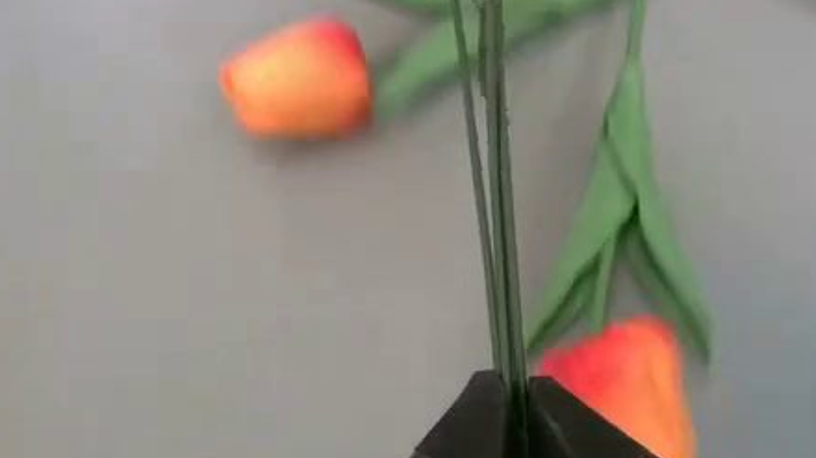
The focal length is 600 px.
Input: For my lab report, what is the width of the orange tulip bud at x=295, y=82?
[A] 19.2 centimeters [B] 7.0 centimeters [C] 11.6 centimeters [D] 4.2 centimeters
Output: [D]
